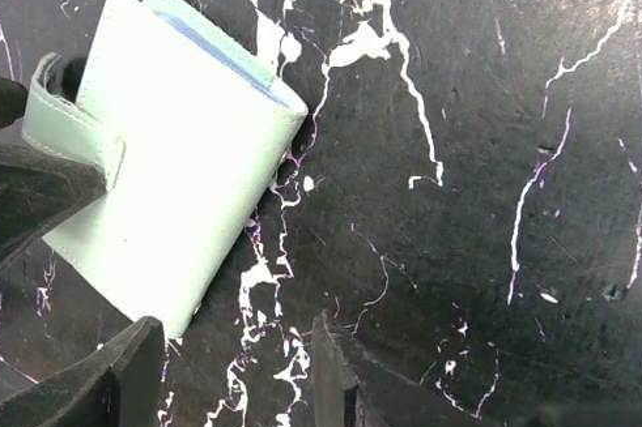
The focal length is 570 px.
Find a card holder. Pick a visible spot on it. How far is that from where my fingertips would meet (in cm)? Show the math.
Where the fingertips would meet: at (233, 330), depth ~ 14.9 cm
Card holder: at (183, 119), depth ~ 18.5 cm
Ahead = object depth - fingertip depth = 18.5 - 14.9 = 3.6 cm
Right of the fingertips ~ -1.8 cm
Down from the fingertips ~ -6.5 cm
Distance = sqrt(ahead**2 + right**2 + down**2) = sqrt(3.6**2 + (-1.8)**2 + (-6.5)**2) = 7.6 cm
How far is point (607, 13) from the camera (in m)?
0.134
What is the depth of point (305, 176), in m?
0.188
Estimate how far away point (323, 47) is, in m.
0.175
